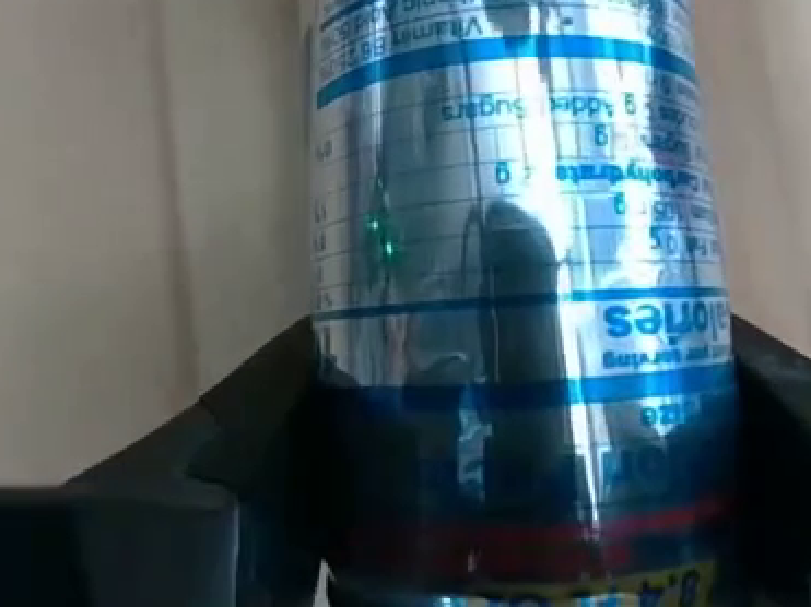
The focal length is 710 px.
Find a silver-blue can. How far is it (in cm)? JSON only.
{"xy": [525, 311], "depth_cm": 6.9}
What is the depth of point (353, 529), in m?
0.072
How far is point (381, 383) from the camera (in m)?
0.072
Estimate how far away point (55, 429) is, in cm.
13.3
